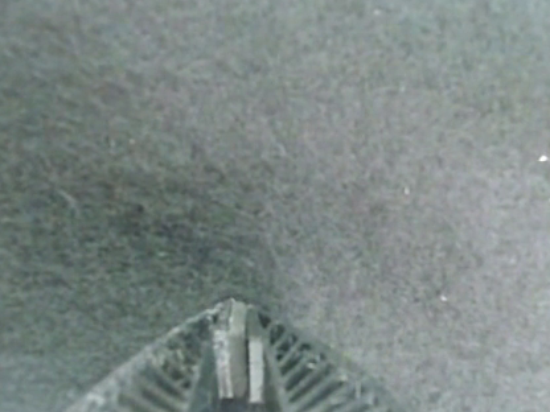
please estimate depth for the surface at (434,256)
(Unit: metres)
approximately 0.146 metres
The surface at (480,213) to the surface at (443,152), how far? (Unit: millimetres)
approximately 18 millimetres
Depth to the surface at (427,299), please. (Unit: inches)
approximately 5.7 inches
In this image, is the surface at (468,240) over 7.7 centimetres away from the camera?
yes
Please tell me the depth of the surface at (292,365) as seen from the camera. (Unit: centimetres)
approximately 10.8 centimetres
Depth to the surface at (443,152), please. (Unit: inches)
approximately 5.8 inches
